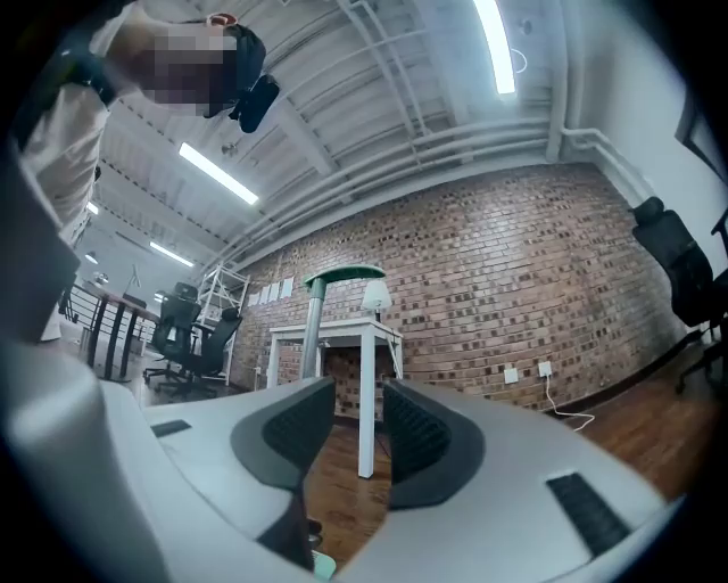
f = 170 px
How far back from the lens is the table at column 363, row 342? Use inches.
31.2 inches
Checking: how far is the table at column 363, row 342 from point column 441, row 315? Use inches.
28.4 inches
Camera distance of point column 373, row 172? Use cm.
171.2 centimetres
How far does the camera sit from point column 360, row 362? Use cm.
134.7 centimetres
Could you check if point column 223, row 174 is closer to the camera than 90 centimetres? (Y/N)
N
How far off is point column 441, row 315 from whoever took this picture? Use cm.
120.8 centimetres
